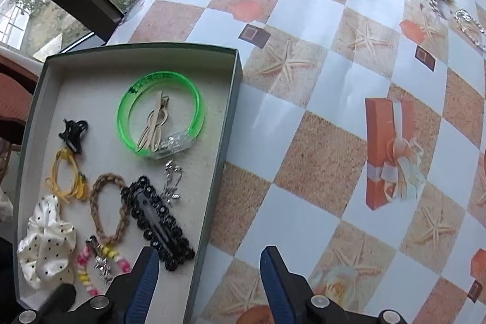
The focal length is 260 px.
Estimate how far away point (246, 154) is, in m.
0.201
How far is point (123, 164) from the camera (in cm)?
22.1
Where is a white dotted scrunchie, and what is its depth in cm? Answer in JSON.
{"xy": [44, 253], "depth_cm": 19.1}
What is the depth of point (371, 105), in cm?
17.6
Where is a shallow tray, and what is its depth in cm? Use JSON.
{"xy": [82, 85], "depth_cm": 23.5}
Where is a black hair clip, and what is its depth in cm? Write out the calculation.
Pixel: (161, 229)
Edges: (132, 184), (181, 263)
Span in pixels = sqrt((181 - 132)^2 + (263 - 184)^2) = 93 px
Real span ≈ 7.9 cm
Distance = focal length * real span / span in pixels = 260 * 7.9 / 93 = 22.1 cm
